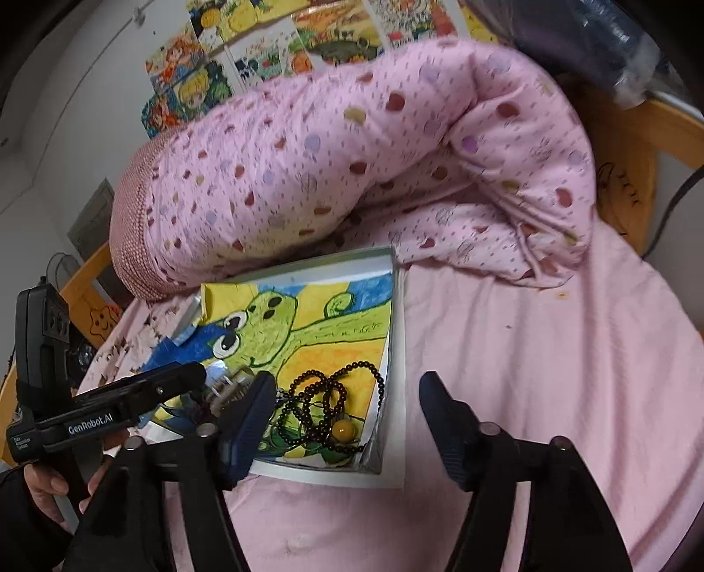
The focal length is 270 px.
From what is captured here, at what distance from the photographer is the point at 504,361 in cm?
20.0

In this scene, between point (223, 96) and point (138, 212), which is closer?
point (138, 212)

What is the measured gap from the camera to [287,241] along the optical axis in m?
0.34

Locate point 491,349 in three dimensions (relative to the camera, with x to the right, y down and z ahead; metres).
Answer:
(0.129, 0.038, 0.215)

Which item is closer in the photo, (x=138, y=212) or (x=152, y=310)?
(x=138, y=212)

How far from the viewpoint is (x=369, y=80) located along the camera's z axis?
0.604ft

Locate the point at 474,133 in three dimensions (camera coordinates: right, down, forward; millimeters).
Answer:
(119, -161, 194)

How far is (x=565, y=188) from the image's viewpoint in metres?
0.17

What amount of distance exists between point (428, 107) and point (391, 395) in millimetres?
256

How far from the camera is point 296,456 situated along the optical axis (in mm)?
204

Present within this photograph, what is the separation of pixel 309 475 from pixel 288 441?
0.127 ft

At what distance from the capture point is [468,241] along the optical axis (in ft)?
0.89

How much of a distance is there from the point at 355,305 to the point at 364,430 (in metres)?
0.15

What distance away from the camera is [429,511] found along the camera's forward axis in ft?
0.47

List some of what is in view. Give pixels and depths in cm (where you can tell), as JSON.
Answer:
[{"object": "wall", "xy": [95, 95]}, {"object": "yellow bead", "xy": [343, 428], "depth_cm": 20.2}, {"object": "black bead necklace", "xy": [325, 396]}, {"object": "rolled pink dotted quilt", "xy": [353, 167], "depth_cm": 23.9}]

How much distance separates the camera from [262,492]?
19.7 centimetres

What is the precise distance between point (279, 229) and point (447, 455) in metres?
0.30

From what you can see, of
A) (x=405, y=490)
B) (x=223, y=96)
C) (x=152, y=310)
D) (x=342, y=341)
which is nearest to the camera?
(x=405, y=490)
